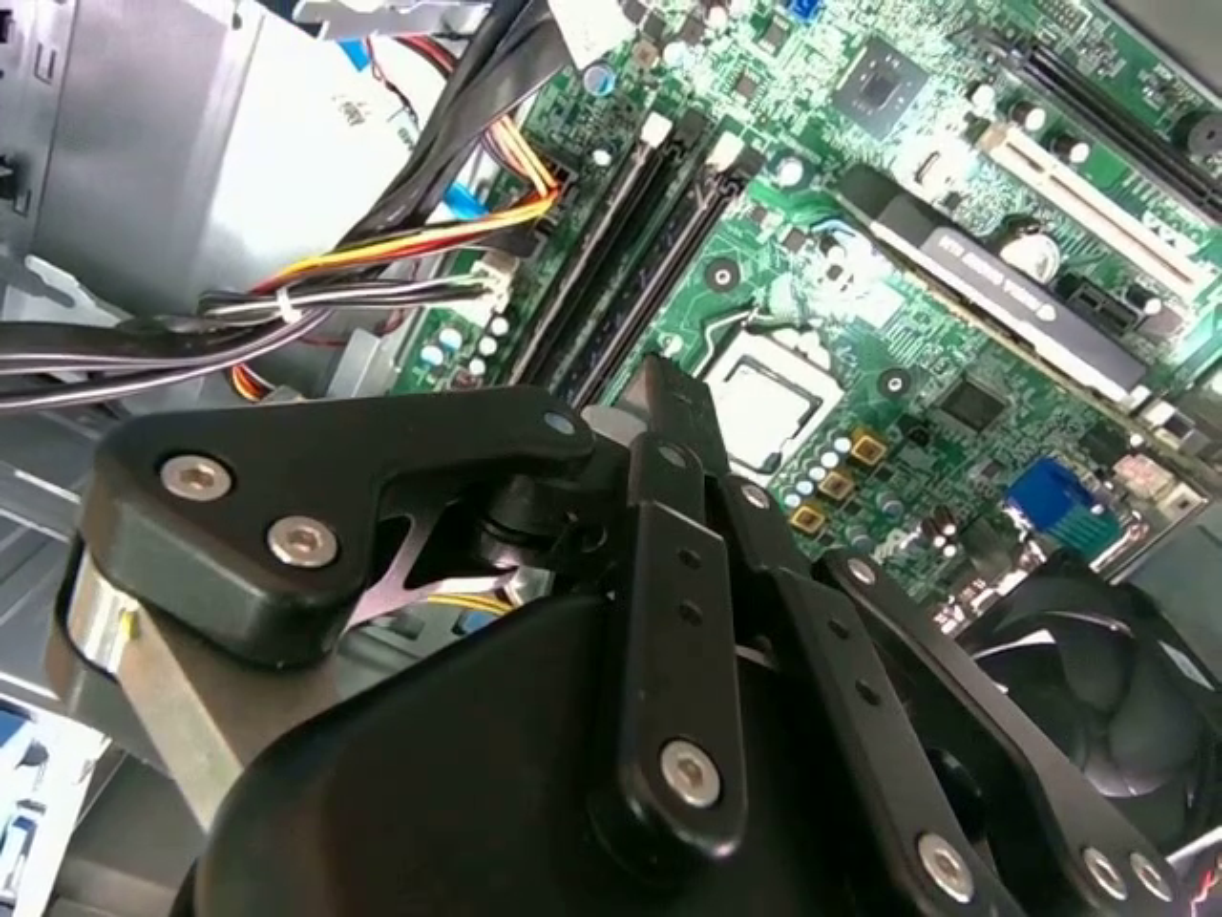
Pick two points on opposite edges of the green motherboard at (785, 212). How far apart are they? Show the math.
Actual size ≈ 25.2 cm
Edge pixels: (530, 111), (1206, 380)
Size in pixels = √((1206 - 530)² + (380 - 111)²) = 728 px
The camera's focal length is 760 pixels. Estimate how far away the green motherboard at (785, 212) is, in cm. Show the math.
Depth = focal length × actual size / size in pixels = 760 × 25.2 / 728 = 26.3 cm
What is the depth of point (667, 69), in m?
0.224
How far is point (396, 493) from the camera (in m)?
0.092
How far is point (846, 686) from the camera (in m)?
0.086
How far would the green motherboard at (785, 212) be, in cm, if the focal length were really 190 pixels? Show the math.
Depth = focal length × actual size / size in pixels = 190 × 25.2 / 728 = 6.6 cm
